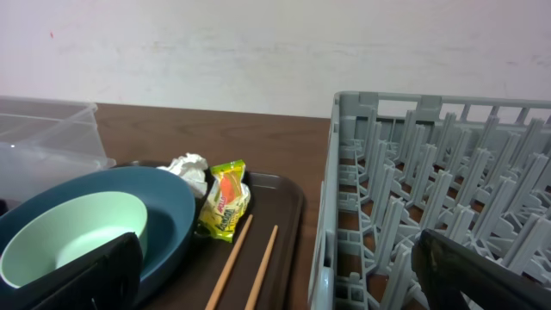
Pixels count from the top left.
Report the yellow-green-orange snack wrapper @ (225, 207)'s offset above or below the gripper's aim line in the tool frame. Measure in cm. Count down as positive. 13.6
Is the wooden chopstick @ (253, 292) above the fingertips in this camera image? no
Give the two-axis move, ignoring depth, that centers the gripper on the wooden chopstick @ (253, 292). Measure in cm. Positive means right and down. -1.8, 14.9
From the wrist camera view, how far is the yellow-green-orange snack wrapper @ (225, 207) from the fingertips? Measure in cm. 26.6
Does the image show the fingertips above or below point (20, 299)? above
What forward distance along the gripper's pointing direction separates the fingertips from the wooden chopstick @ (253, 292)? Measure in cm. 10.6
